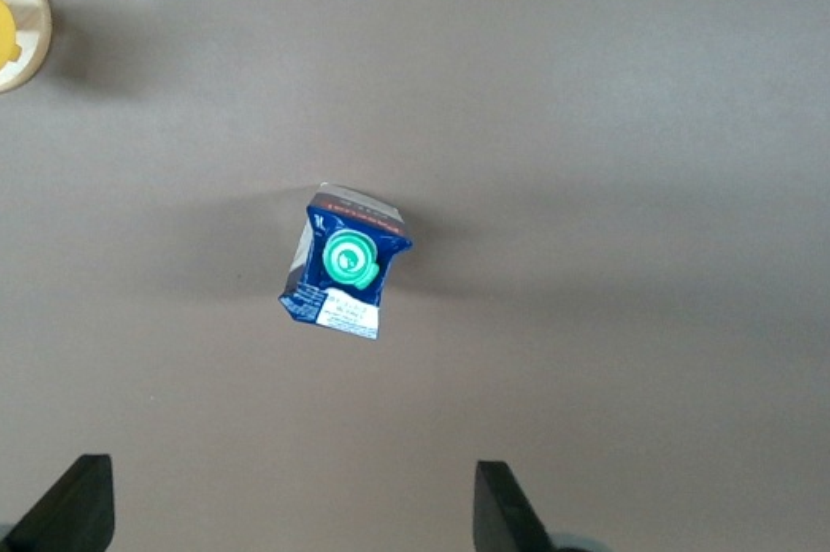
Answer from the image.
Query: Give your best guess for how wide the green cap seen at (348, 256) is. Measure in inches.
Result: about 1.4 inches
